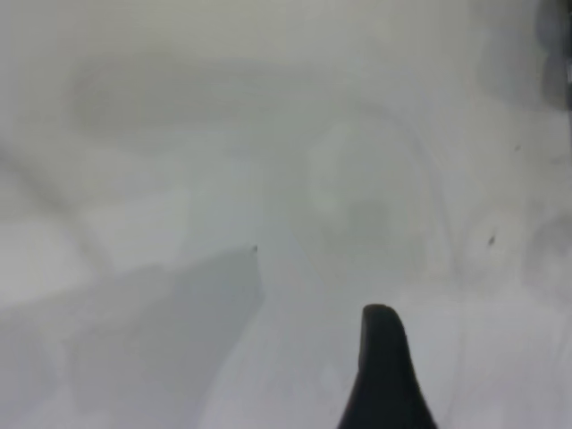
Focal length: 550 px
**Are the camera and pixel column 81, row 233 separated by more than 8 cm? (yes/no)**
yes

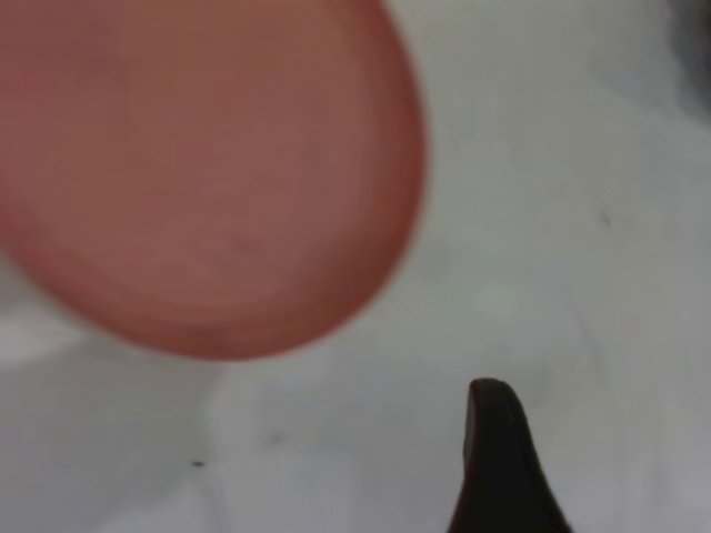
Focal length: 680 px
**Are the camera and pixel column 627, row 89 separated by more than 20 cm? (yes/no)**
yes

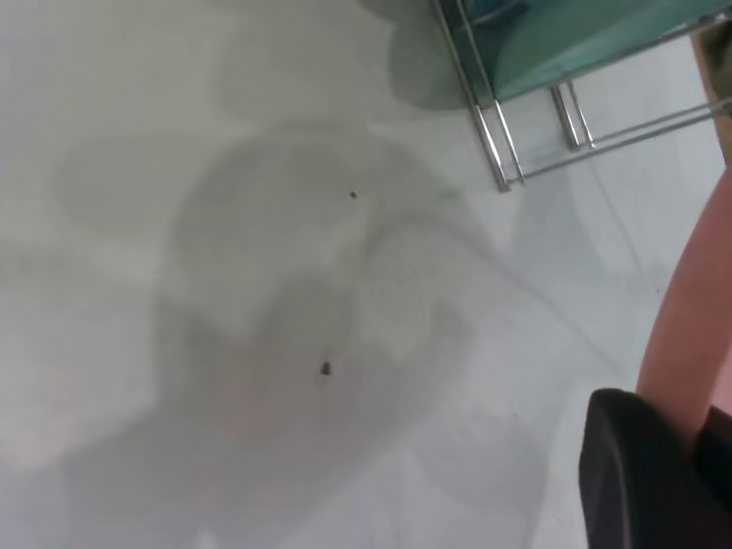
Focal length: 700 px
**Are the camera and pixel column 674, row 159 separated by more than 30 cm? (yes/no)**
yes

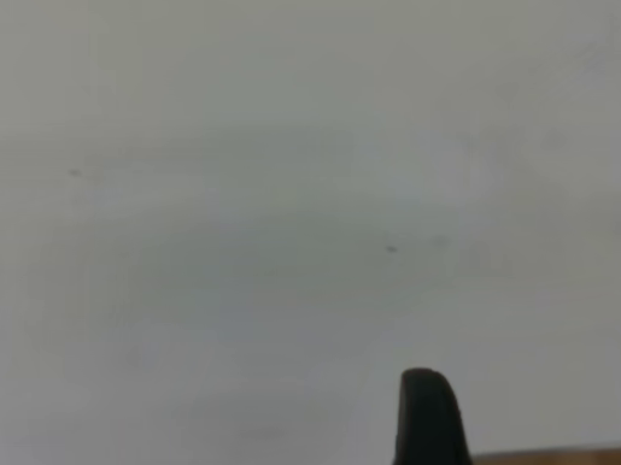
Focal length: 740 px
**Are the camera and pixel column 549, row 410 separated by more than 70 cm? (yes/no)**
no

